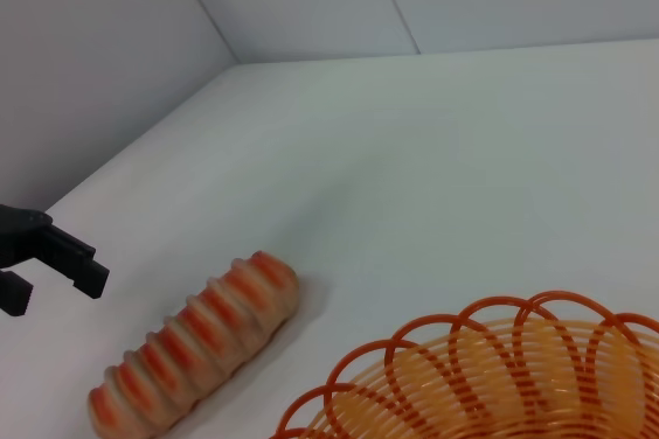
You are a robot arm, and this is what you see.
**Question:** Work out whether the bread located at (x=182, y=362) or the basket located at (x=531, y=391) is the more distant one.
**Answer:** the bread

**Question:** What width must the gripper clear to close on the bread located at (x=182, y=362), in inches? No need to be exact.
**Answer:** 2 inches

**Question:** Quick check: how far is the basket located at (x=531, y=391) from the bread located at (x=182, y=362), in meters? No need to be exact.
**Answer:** 0.22 meters

